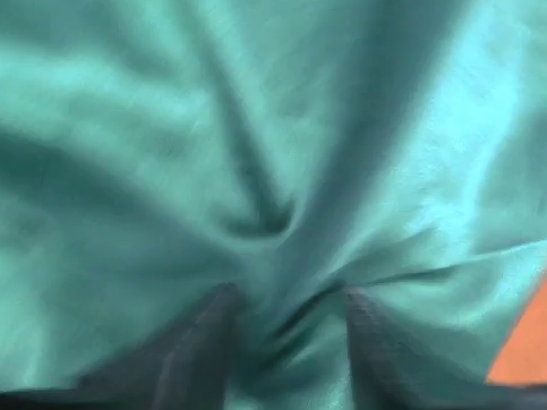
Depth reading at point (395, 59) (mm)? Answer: About 176 millimetres from the camera.
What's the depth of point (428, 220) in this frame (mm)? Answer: It's about 181 millimetres away.
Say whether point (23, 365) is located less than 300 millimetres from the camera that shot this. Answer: Yes
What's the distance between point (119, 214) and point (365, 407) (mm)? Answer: approx 106 millimetres
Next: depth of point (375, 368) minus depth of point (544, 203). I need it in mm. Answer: My estimate is -117 millimetres.
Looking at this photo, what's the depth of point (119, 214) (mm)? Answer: 160 millimetres.
